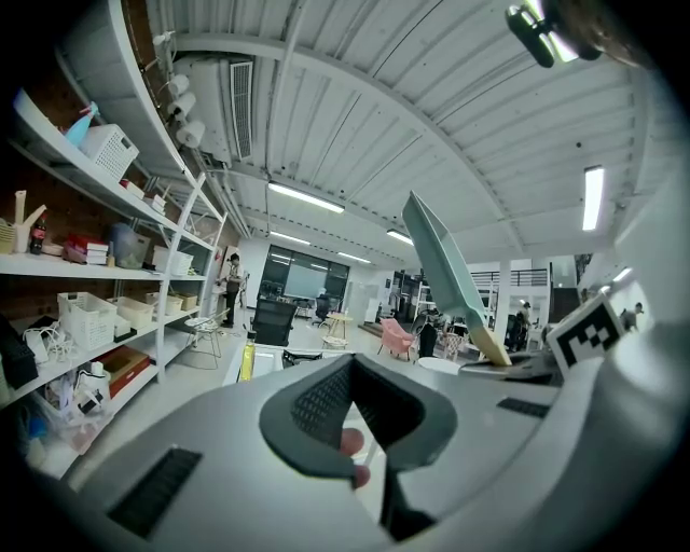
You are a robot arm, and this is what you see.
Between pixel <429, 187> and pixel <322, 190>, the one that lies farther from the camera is pixel <322, 190>.
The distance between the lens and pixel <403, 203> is 2.61 m.
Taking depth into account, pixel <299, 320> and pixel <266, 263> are 2.18 m apart.
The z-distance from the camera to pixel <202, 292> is 1.89 m.
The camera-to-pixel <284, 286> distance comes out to 5.00 m.
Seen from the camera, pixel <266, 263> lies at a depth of 4.91 m.
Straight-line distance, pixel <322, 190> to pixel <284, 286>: 3.34 m.
